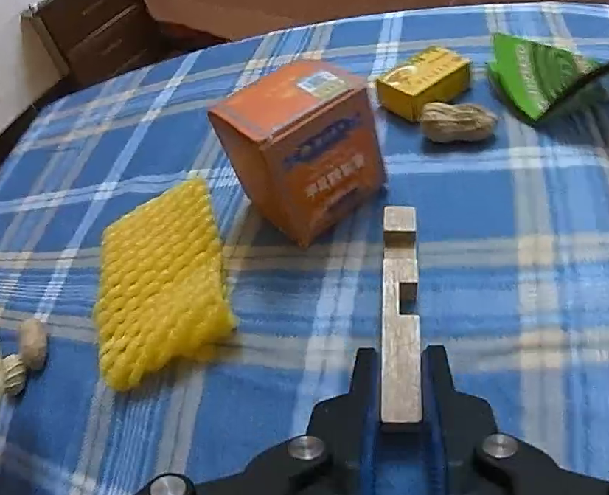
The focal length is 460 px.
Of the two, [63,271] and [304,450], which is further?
[63,271]

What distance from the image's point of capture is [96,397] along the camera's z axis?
16.1 centimetres

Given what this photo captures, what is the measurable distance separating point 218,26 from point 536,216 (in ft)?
4.629

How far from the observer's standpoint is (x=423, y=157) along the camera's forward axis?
0.601 ft

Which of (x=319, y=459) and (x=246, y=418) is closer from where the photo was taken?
(x=319, y=459)

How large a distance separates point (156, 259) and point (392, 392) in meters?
0.106

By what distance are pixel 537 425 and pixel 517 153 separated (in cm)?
11.2

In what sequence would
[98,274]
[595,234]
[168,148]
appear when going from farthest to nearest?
[168,148], [98,274], [595,234]

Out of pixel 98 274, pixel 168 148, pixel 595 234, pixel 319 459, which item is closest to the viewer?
pixel 319 459

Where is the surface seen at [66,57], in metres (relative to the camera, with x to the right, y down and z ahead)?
(-0.953, -0.708, 1.467)

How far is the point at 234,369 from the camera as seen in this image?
0.151m

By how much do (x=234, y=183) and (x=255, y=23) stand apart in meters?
1.137

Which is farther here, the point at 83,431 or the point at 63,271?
the point at 63,271

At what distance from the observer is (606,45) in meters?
0.200

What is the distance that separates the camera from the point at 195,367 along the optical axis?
155 mm

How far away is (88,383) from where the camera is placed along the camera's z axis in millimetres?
167

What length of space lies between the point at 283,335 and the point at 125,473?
78mm

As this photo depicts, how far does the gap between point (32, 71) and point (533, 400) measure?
2185 mm

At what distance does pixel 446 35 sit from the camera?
242 mm

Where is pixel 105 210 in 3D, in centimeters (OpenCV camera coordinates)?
(-11.1, -2.0, 23.4)

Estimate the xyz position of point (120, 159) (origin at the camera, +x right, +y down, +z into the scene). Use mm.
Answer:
(-116, -53, 261)

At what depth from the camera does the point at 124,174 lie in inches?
9.82

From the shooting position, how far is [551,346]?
119 mm
